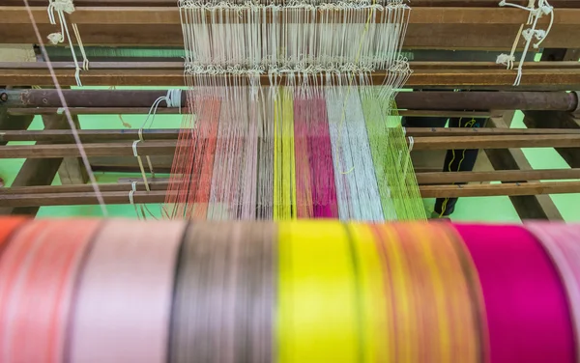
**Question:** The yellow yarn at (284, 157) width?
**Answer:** ~0.04 m

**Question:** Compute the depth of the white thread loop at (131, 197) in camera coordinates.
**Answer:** ~1.61 m

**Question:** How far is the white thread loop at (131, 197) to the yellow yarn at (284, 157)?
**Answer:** ~0.38 m

